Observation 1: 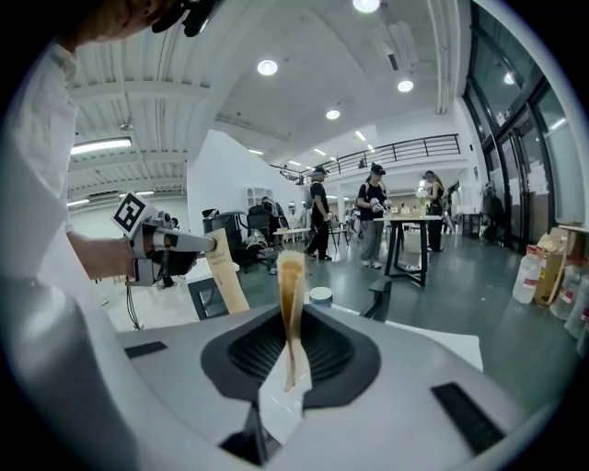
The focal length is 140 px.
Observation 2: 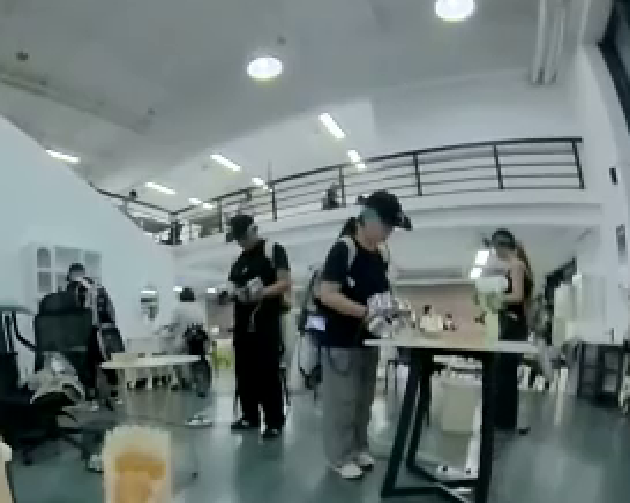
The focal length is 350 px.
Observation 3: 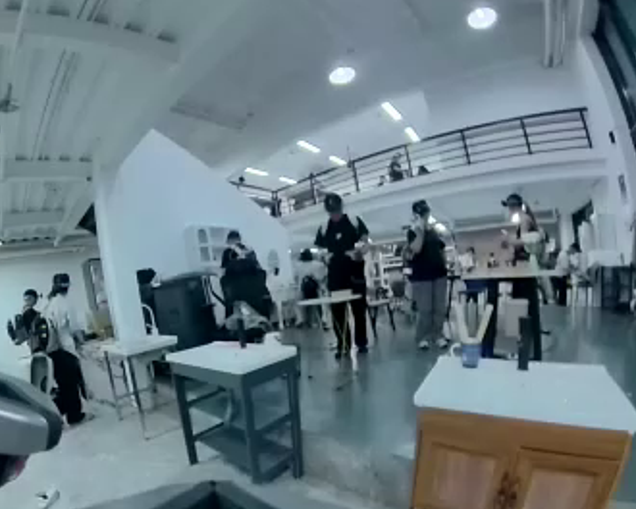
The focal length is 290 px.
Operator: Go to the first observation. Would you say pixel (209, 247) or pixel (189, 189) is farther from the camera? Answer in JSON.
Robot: {"estimate": "pixel (189, 189)"}
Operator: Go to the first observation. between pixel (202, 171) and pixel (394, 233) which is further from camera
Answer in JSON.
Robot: {"estimate": "pixel (202, 171)"}
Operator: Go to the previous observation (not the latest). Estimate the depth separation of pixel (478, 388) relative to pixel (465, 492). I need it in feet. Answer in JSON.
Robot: {"estimate_ft": 4.0}
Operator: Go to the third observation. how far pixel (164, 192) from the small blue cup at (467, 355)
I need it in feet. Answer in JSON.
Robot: {"estimate_ft": 13.6}
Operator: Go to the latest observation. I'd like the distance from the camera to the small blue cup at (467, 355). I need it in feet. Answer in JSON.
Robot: {"estimate_ft": 3.3}
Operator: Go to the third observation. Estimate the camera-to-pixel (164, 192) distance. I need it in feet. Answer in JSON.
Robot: {"estimate_ft": 12.8}
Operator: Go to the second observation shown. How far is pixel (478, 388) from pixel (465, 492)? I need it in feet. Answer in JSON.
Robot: {"estimate_ft": 4.3}
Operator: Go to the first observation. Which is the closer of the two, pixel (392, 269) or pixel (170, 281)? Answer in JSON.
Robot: {"estimate": "pixel (392, 269)"}
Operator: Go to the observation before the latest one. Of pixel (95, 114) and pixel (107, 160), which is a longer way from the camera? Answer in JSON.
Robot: {"estimate": "pixel (107, 160)"}
